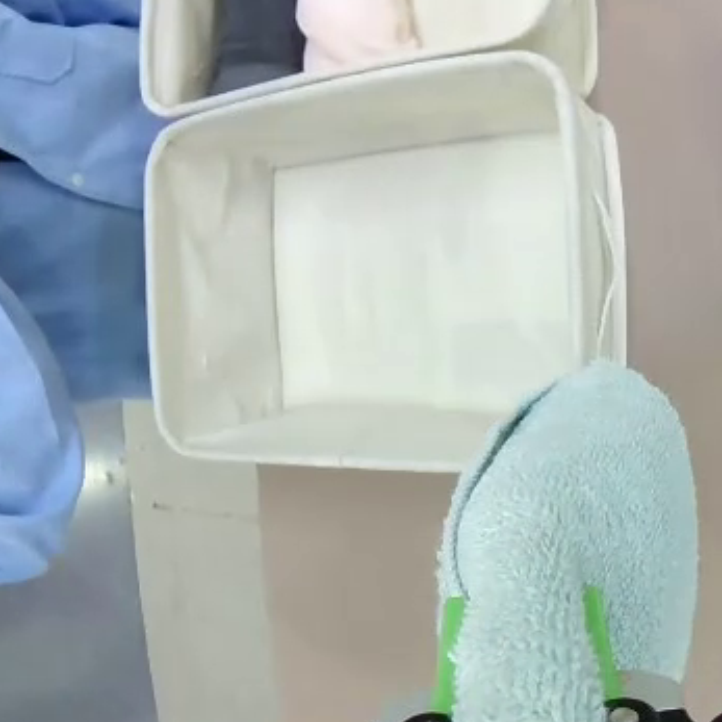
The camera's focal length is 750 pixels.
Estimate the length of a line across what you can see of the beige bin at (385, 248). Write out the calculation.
Real size ≈ 22.5 cm
Edge pixels: (377, 70), (394, 469)
Size in pixels = sqrt((394 - 377)^2 + (469 - 70)^2) = 399 px
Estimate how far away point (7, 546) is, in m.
0.454
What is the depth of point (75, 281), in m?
0.561
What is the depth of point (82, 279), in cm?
56.5
